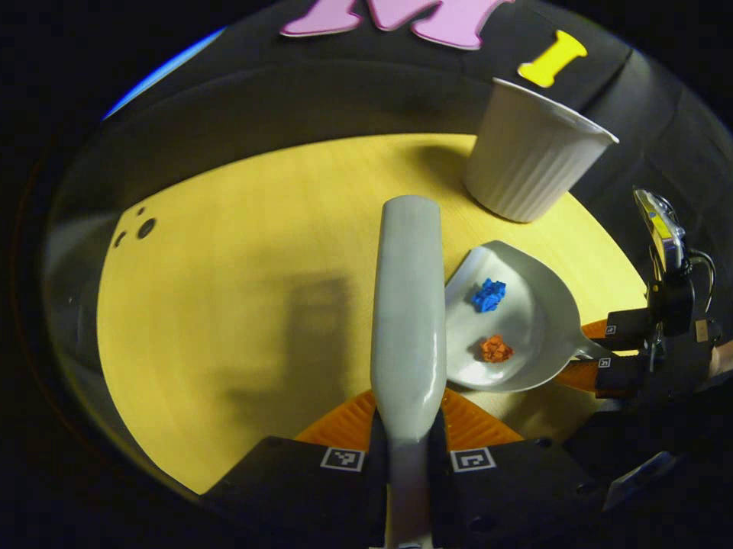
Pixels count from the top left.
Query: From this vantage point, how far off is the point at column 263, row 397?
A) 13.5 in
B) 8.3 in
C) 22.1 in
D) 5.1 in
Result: B
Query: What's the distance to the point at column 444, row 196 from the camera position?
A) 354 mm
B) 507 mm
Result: A
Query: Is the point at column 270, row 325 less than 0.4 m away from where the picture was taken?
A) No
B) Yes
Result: B
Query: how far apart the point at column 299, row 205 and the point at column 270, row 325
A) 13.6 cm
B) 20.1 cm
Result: B
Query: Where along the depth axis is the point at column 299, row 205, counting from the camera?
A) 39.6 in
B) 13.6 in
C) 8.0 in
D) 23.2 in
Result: B
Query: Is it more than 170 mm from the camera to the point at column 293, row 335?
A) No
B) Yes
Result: B
